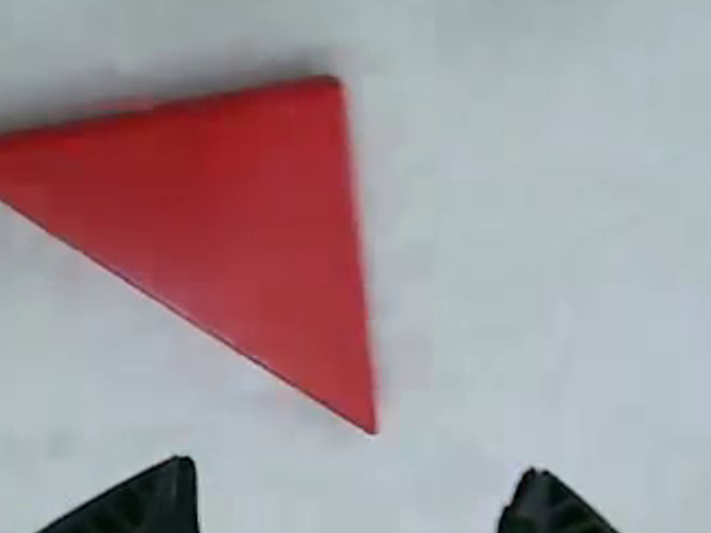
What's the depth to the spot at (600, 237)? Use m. ~0.196 m
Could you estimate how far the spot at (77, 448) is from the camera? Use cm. ~19.3 cm
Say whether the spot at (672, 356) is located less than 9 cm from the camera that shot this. no
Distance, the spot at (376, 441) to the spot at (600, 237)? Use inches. ~2.3 in
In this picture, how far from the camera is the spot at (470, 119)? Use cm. ~18.1 cm
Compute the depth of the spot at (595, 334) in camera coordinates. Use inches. ~8.0 in
